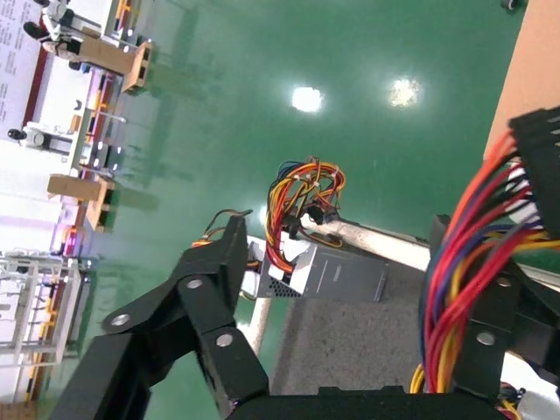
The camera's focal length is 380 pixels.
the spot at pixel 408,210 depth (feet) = 5
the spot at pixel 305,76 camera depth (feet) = 8
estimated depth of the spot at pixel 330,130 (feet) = 7
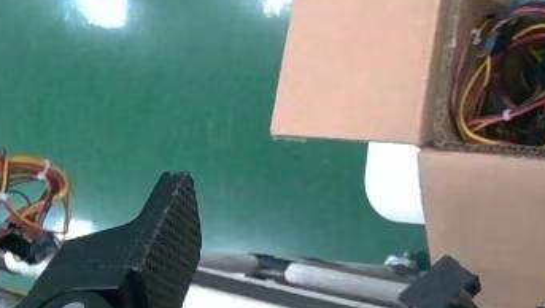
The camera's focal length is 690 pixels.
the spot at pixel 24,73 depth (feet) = 8
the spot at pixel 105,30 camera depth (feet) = 7
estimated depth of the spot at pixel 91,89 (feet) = 7
